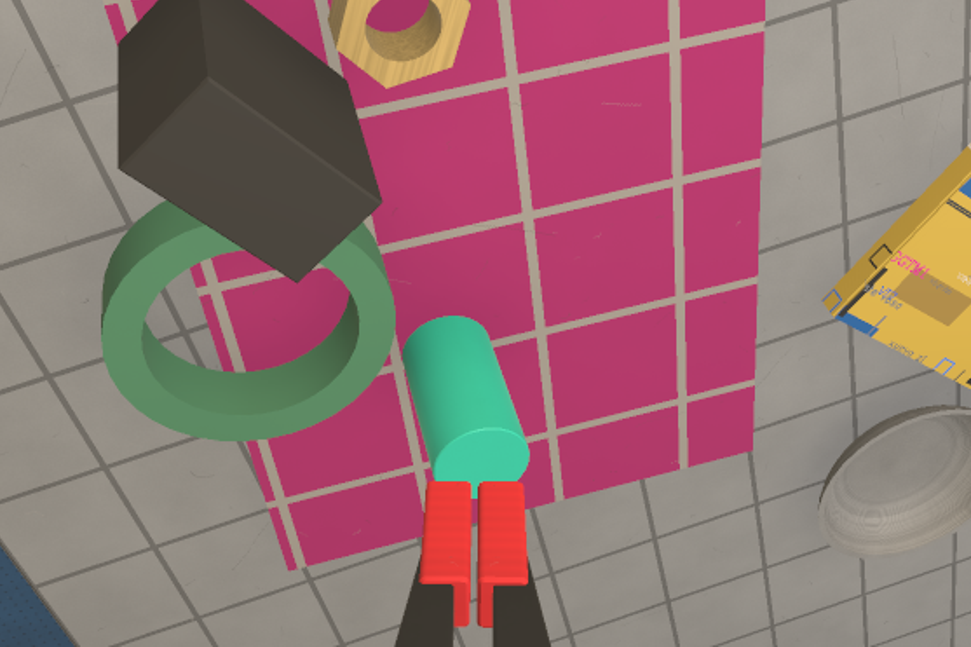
Question: What about the nut at column 412, row 42, within 0.13 metres of the jaw tips? Return a boolean.
Answer: False

Question: Distance the end effector must still advance to draw level with the box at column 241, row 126?
Answer: 0.167 metres

Question: How far off is the roll of tape at column 237, row 393 from the hand's fingertips?
Answer: 0.305 metres

Question: How far is the cylinder in front of your fingers, counting only the gripper's forward direction?
Answer: 0.236 metres

Question: how far is the hand from the spot at column 39, row 32 at the finger tips
Answer: 0.266 metres

Question: From the fingertips, how far forward (along the gripper axis) is the spot at column 312, row 457?
Answer: 0.285 metres

Question: In this wrist-cam shot, is the box right of the fingers? Return a boolean.
Answer: False

